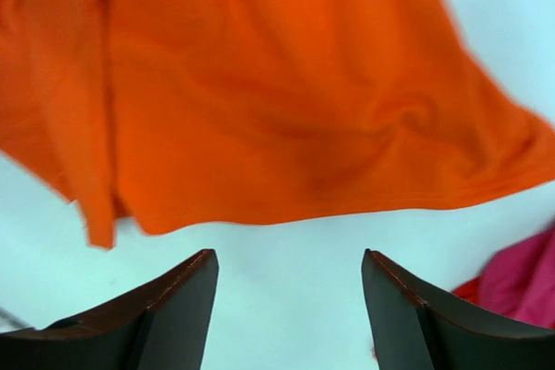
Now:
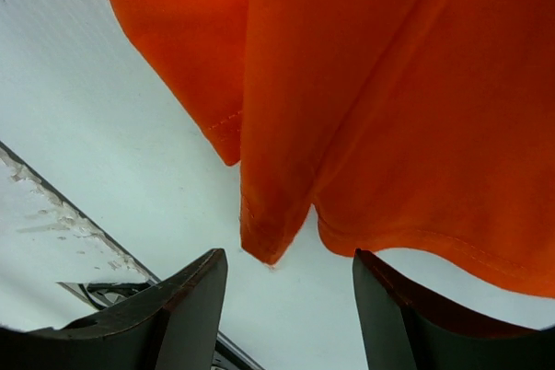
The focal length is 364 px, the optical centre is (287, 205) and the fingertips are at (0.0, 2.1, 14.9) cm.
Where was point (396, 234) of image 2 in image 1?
[194, 209]
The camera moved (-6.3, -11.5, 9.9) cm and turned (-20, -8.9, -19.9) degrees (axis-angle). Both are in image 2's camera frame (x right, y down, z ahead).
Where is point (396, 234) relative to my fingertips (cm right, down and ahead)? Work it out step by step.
Match in image 1: (194, 209)
Lens distortion: small
Without the rotation = (194, 209) rotated by (20, 8.9, 19.9) degrees = (274, 57)
Shift in y = 57 - 234 = -177 px
Pixels from centre = 57 - 205 = -148 px
Depth = (focal length × move down - pixels from centre × move ahead) / shift = (364 × (-11.5) - (-148) × 9.9) / (-177) = (-4186 - (-1465.2)) / (-177) = -2720.8 / (-177) = 15.4 cm
Right of the camera = (x - centre x) × depth / focal length = (396 - 287) × 15.4 / 364 = 4.6 cm
Down from the camera = (y - centre y) × depth / focal length = (234 - 205) × 15.4 / 364 = 1.2 cm
Offset = (right, down, depth) - fingertips = (4.6, 1.2, 15.4) - (0.0, 2.1, 14.9) = (4.6, -0.9, 0.5) cm
Would the fingertips close on that exact spot? maybe
